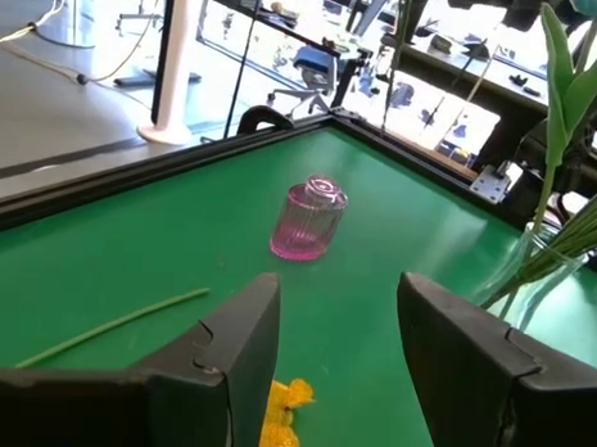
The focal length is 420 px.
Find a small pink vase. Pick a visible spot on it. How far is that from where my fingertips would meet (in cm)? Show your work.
Where the fingertips would meet: pixel (330, 292), depth ≈ 11.0 cm
Small pink vase: pixel (307, 221), depth ≈ 39.9 cm
Ahead = object depth - fingertip depth = 39.9 - 11.0 = 28.9 cm
Right of the fingertips ≈ 0.5 cm
Down from the fingertips ≈ -1.8 cm
Straight-line distance = √(ahead² + right² + down²) = √(28.9² + 0.5² + (-1.8)²) = 29.0 cm
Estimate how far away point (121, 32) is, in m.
3.481
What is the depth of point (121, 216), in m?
0.396
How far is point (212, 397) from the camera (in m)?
0.047
